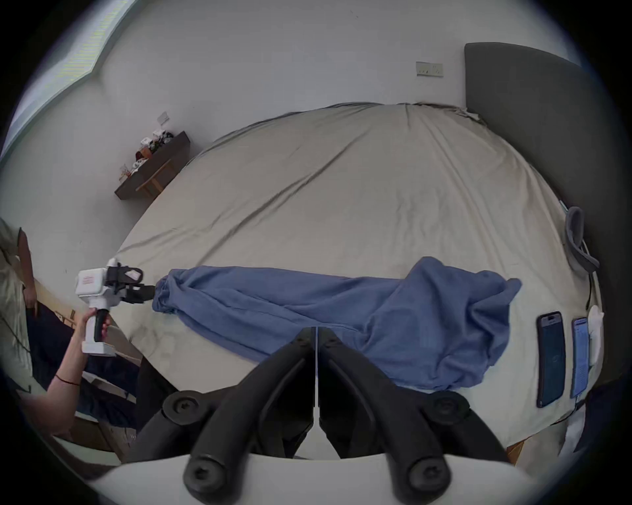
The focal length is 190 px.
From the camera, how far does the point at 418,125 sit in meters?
0.586

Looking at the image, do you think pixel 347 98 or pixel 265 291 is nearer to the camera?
pixel 265 291

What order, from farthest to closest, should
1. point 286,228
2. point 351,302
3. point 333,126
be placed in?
1. point 333,126
2. point 286,228
3. point 351,302

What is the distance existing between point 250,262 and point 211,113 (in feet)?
5.066

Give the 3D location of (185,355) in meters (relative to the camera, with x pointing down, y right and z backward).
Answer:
(0.194, -0.246, -0.264)

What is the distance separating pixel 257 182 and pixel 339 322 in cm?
49.0

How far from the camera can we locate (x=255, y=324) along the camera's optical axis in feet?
0.816

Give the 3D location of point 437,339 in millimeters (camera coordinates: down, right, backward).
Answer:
(104, 146, -178)

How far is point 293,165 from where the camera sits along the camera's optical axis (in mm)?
552

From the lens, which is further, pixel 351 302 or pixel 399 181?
pixel 399 181

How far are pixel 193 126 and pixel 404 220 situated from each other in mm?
1852

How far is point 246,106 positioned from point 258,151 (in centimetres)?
75.2

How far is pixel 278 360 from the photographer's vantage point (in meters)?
0.072

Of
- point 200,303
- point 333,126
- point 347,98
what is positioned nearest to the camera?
point 200,303

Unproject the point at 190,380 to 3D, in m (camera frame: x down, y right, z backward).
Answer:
(0.228, -0.225, -0.234)

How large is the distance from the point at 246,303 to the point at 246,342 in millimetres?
60

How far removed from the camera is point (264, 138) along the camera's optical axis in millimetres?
840

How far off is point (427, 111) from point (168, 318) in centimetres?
138.2

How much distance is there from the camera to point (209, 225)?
0.477 m

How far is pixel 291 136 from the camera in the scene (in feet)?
2.452

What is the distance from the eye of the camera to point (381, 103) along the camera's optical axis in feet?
2.981

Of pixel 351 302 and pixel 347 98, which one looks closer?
pixel 351 302

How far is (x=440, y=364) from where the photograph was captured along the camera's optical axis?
0.164 meters
